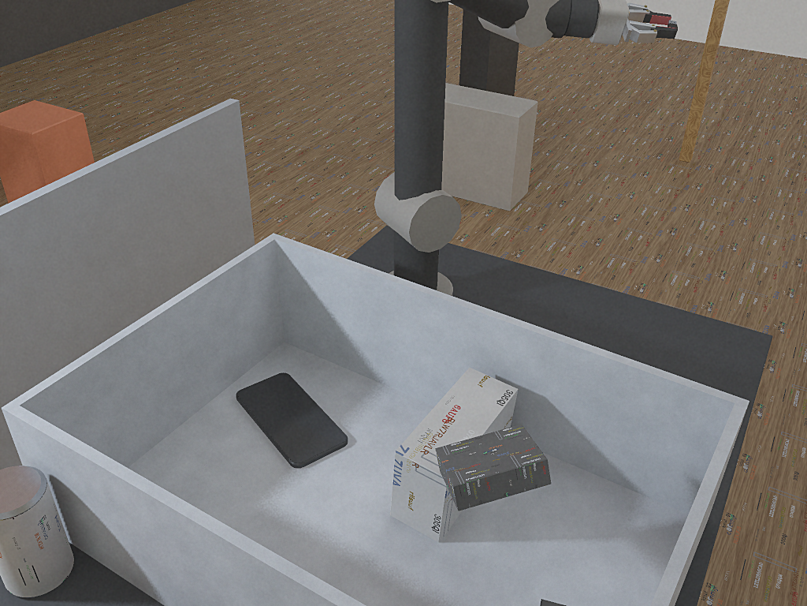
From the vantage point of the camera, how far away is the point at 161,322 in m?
0.884

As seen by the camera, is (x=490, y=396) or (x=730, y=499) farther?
(x=730, y=499)

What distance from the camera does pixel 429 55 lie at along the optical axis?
94.9 centimetres

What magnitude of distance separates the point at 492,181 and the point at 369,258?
156.7 cm

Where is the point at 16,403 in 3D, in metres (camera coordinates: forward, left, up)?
(0.753, 0.370, -0.096)

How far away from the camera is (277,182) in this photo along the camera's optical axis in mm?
2982

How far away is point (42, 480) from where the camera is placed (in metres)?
0.738

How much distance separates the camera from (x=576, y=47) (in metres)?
4.429

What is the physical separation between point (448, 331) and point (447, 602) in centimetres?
30.3

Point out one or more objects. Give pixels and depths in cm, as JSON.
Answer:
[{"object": "can", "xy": [31, 534], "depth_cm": 72.8}]

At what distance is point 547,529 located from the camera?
2.775 feet

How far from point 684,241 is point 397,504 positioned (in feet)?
6.890

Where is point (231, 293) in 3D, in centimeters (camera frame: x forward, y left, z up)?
(97.4, 21.3, 1.2)

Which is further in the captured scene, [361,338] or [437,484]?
[361,338]

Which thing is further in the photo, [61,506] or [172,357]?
[172,357]

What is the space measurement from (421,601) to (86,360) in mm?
416

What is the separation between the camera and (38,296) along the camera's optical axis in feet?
3.824

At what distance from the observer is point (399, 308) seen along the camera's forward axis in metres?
0.953
